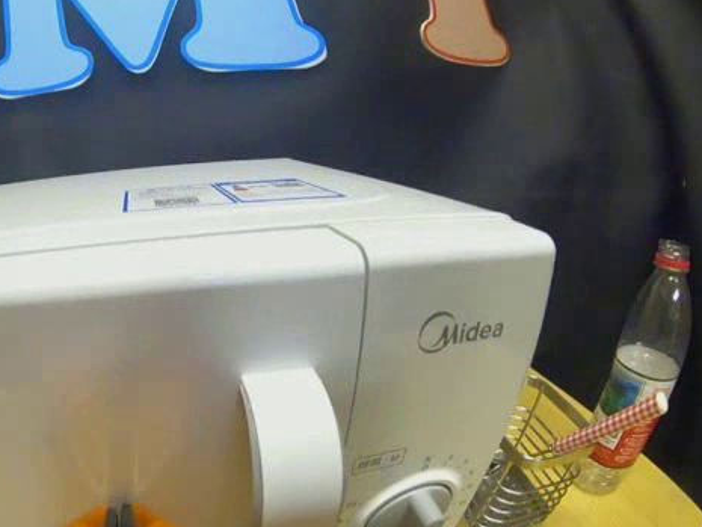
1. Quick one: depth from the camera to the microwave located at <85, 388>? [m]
~0.101m
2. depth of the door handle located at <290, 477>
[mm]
~102mm
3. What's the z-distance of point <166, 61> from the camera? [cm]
~43.7cm
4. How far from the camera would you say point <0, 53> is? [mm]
~368mm
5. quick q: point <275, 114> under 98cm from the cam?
yep
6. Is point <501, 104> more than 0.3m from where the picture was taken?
yep
